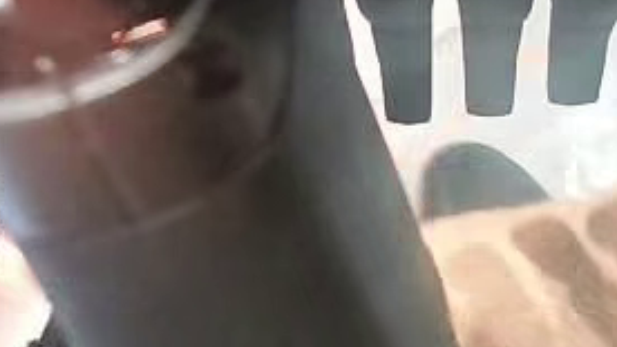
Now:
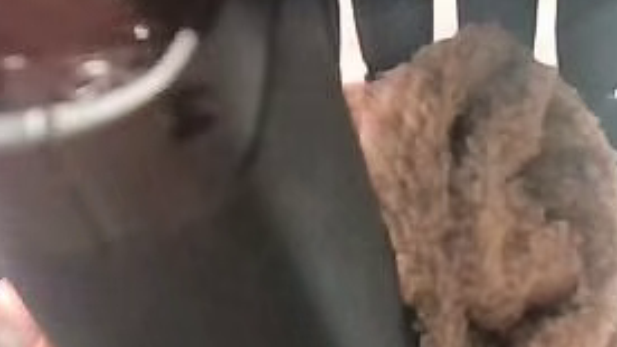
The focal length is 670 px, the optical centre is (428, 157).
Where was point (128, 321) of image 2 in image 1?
on the gripper
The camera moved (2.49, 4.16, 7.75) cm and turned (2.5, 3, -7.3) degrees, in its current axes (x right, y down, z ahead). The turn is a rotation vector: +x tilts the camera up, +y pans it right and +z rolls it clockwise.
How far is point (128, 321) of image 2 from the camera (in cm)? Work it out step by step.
In image 1: it moves with the camera, so can't triangulate
Estimated depth: about 6.1 cm
